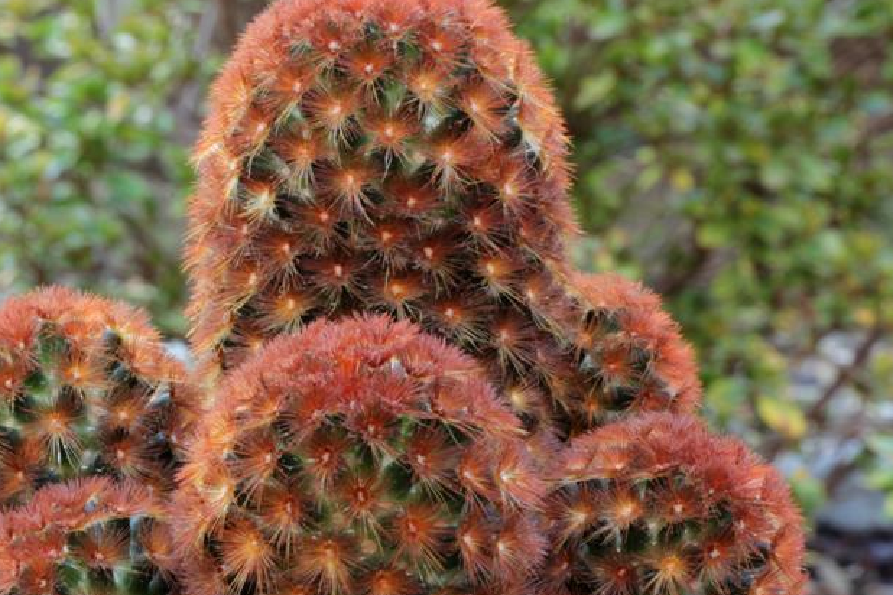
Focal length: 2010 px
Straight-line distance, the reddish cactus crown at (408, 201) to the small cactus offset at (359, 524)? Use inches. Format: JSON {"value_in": 2.3}
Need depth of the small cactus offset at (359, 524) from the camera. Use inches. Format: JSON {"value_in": 10.7}
